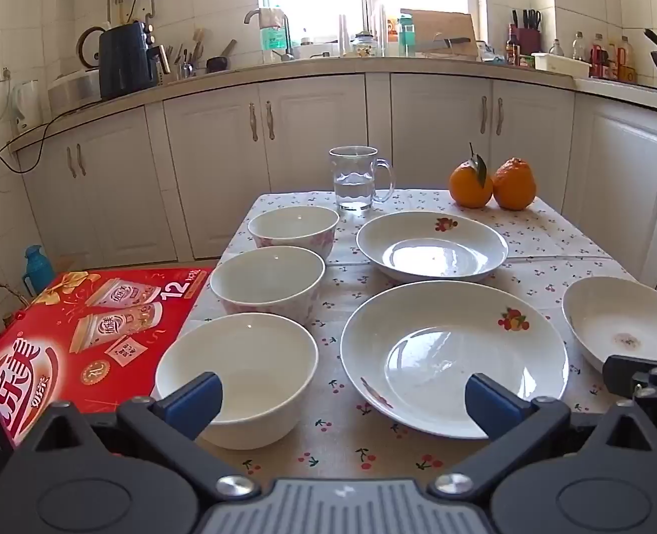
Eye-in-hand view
farther from camera: pixel (505, 123) than the red carton near (64, 332)? yes
Using depth, how far is the red carton near (64, 332) from pixel (53, 229)? In millimeters, please. Just the number. 1457
Pixel (395, 483) and pixel (126, 183): distance? In millimeters, please. Just the number. 1597
Checking: how far is pixel (426, 87) from my camera right now? In millimeters, please. Just the number. 1175
How far from pixel (426, 87) is pixel (505, 123)? In millimeters, please. Just the number. 333
Using depth, how far is pixel (153, 350) from pixel (578, 292)? In millimeters, please. Just the number. 454
